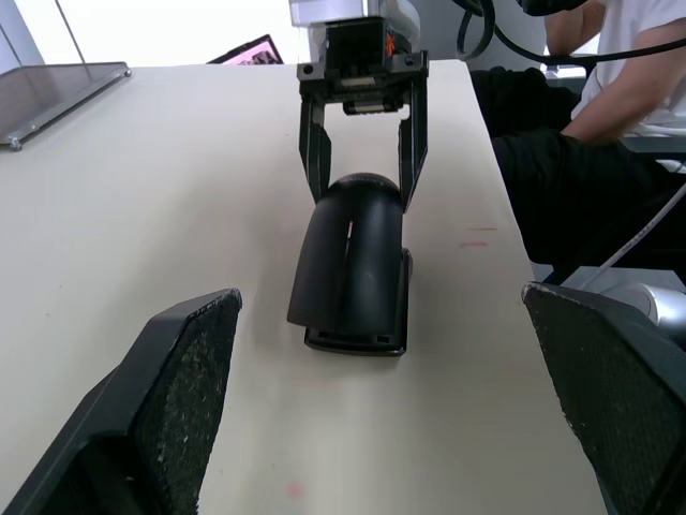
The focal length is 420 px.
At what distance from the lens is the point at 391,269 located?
0.741 ft

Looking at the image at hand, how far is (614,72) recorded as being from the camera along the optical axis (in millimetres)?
847

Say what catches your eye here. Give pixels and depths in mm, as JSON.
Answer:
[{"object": "person", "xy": [600, 97], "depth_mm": 825}]

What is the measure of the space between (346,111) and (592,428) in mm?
238

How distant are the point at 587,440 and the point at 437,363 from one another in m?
0.152

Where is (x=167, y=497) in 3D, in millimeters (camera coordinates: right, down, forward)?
(-28, 36, 63)

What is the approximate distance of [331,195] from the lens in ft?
0.797

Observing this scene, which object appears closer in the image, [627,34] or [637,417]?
[637,417]

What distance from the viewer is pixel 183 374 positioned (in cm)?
6.9

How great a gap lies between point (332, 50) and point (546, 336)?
193mm

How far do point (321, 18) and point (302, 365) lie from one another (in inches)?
6.90

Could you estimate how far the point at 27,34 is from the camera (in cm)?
83.0

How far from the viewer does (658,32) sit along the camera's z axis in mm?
757

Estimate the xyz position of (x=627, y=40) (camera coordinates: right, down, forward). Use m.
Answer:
(0.531, -0.420, 0.807)

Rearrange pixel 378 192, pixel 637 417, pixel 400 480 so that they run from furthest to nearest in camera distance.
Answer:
pixel 378 192 > pixel 400 480 > pixel 637 417

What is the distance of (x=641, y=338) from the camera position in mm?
67

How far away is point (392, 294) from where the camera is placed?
22.2 centimetres

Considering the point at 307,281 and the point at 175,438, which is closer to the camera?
the point at 175,438
